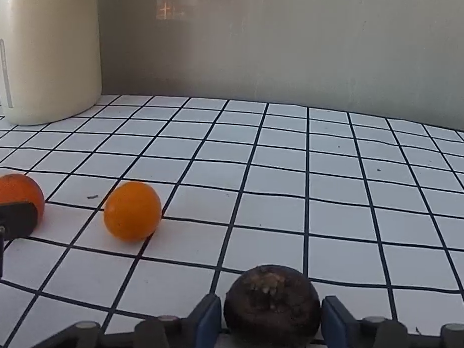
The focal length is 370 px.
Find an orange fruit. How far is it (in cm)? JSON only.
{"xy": [133, 208], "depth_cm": 19.9}
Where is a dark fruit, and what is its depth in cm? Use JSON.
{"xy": [271, 305], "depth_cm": 13.6}
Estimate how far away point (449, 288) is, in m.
0.200
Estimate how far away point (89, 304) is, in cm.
17.0
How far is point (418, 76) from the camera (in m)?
0.423
